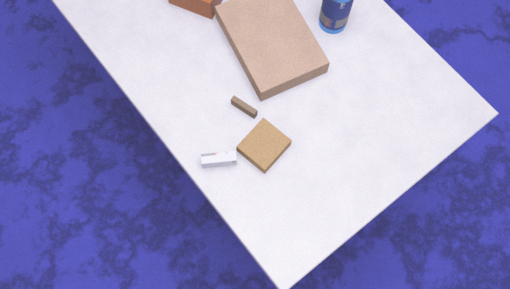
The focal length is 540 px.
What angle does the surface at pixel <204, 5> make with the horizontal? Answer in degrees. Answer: about 90°
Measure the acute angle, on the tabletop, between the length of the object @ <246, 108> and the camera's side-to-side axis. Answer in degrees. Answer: about 35°
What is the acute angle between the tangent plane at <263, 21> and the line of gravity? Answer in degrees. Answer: about 90°
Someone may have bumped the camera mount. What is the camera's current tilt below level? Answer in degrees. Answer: about 70°
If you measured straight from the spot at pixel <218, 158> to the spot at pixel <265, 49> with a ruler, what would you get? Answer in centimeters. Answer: about 23.5 centimeters
